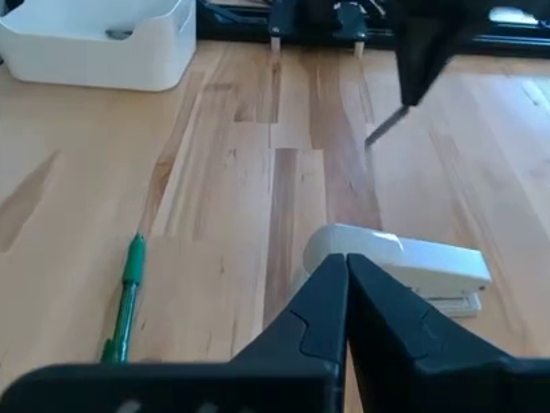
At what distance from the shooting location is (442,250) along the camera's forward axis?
0.880ft

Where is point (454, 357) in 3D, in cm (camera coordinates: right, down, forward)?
(2.5, 2.1, 5.8)

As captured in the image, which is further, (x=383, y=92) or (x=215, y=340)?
(x=383, y=92)

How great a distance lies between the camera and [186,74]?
50.0cm

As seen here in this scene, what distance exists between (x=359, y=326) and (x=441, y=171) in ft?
1.094

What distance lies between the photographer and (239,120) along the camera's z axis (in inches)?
17.17

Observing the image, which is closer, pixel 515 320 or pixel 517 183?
pixel 515 320

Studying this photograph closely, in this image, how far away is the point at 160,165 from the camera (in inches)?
15.16

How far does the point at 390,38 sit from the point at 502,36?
162 mm

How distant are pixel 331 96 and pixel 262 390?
461 millimetres

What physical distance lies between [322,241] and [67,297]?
17.0cm

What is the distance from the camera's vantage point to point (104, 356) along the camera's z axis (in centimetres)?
26.1

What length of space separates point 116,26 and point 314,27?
0.244m

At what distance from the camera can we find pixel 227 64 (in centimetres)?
51.8

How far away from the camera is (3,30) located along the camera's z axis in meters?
0.431

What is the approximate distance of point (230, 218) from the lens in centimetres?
34.2

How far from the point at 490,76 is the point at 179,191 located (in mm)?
406

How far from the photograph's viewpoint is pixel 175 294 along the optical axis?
292 mm

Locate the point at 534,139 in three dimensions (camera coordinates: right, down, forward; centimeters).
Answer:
(26.7, -6.8, 42.3)

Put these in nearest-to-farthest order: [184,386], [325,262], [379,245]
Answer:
[184,386] → [325,262] → [379,245]

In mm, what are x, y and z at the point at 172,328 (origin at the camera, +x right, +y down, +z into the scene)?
(-63, 75, 275)

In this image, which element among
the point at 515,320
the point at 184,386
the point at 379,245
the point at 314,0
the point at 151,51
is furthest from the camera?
the point at 314,0

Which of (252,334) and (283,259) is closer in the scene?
(252,334)
